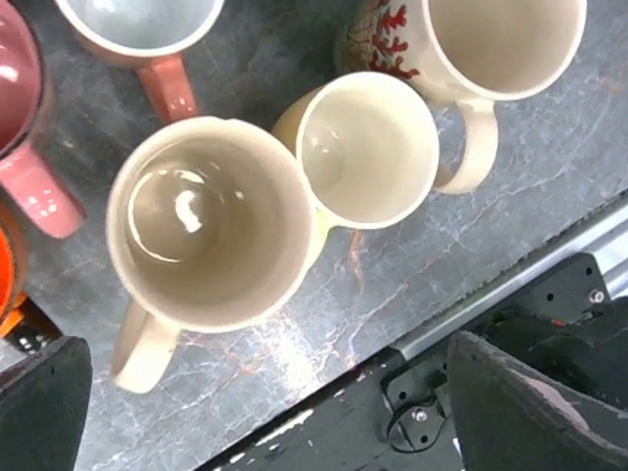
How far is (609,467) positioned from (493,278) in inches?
16.67

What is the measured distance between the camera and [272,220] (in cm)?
32.7

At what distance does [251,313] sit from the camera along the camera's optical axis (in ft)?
0.935

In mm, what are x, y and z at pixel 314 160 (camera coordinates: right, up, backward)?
(0, 49, -425)

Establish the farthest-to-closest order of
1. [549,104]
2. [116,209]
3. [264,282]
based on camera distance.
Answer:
[549,104], [264,282], [116,209]

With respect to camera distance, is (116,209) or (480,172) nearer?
(116,209)

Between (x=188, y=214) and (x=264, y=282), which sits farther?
(x=188, y=214)

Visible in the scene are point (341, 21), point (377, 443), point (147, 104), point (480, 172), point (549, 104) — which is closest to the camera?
point (480, 172)

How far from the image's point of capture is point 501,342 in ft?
1.456

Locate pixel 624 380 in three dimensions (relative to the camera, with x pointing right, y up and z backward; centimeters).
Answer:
(16.7, -7.9, -34.8)

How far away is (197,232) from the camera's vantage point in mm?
402

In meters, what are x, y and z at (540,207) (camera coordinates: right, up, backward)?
(0.172, 0.021, -0.498)

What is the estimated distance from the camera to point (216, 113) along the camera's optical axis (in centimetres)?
40.8

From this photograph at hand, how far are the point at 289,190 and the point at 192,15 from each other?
0.107m

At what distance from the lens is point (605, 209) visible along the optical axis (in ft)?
1.727

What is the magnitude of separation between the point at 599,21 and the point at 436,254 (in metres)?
0.220

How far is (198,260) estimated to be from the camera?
0.391m

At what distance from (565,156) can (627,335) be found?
0.586 feet

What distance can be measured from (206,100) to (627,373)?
0.294m

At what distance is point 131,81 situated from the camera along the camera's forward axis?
0.388 m

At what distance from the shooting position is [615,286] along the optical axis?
52.6 cm

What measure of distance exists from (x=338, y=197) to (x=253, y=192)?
8.0 centimetres

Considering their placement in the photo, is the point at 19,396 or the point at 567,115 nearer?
the point at 19,396
